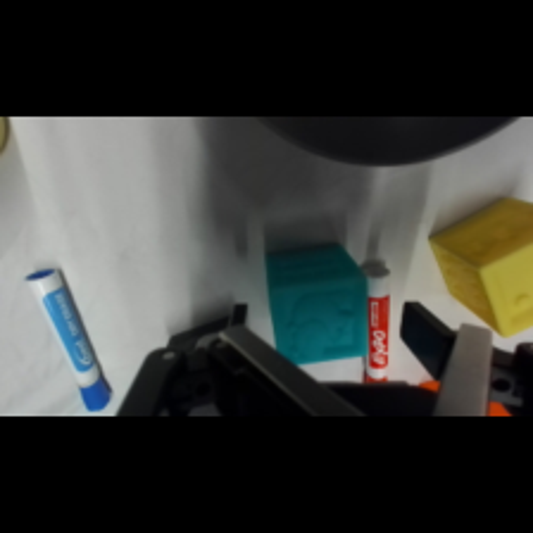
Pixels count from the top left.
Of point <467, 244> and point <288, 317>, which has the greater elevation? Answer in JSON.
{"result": "point <288, 317>"}
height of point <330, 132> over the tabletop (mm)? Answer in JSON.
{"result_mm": 42}
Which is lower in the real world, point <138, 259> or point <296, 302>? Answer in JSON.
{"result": "point <138, 259>"}
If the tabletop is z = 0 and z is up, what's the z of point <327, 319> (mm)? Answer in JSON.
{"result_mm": 50}
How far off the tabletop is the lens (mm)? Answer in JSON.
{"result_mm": 193}
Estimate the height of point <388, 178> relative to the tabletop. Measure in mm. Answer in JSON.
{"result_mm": 0}
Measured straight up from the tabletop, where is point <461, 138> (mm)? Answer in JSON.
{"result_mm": 62}
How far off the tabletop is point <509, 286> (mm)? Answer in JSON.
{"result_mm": 51}
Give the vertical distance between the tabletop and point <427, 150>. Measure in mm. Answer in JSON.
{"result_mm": 62}
